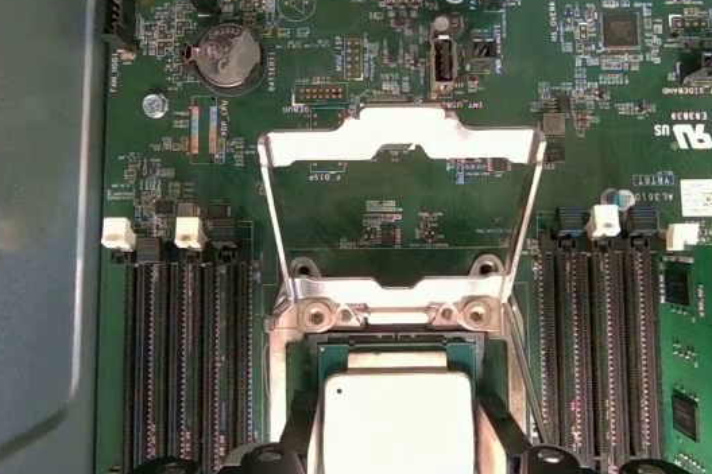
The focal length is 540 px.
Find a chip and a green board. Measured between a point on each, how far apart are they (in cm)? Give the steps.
Chip: at (620, 35), depth ≈ 16.6 cm
Green board: at (402, 217), depth ≈ 16.3 cm
Gap across the image ≈ 8.9 cm
Depth gap = 16.6 − 16.3 = 0.3 cm
Total distance = √(gap across the image² + depth gap²) = √(8.9² + 0.3²) = 8.9 cm
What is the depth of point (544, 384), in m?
0.156
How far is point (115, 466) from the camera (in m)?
0.157
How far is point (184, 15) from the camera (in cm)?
17.0
